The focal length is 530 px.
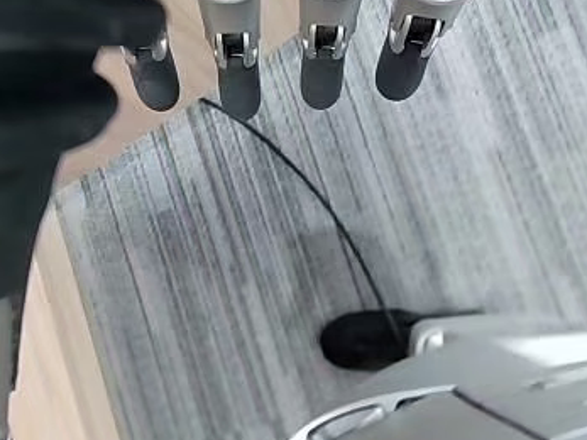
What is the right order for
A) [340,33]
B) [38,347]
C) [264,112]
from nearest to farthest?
[340,33]
[38,347]
[264,112]

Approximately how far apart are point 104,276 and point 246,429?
10.02 inches

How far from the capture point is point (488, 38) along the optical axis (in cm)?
60.8

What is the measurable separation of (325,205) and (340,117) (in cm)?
10.2

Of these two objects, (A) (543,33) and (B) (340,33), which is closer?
(B) (340,33)

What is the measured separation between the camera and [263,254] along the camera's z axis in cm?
62.9

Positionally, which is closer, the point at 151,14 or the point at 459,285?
the point at 151,14

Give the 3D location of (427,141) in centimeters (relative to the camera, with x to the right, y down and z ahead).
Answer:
(14.4, -8.5, 61.2)

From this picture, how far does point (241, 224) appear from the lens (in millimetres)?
633

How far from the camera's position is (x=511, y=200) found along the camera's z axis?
1.970 feet

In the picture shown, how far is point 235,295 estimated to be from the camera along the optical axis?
63.1cm

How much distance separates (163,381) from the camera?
2.093 feet

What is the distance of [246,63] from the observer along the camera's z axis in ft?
0.574

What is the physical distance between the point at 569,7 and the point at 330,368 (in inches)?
18.00

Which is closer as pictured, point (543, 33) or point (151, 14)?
point (151, 14)

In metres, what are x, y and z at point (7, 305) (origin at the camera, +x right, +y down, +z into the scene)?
(-0.041, 0.012, 0.072)

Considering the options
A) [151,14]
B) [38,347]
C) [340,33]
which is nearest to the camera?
[151,14]

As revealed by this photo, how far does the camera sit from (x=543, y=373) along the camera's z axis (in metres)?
0.177

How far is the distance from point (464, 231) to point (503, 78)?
166mm

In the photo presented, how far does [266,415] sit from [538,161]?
0.406 m

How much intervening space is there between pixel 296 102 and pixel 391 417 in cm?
50.5

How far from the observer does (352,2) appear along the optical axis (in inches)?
5.98

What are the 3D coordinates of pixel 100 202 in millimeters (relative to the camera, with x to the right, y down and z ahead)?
(-247, -22, 656)
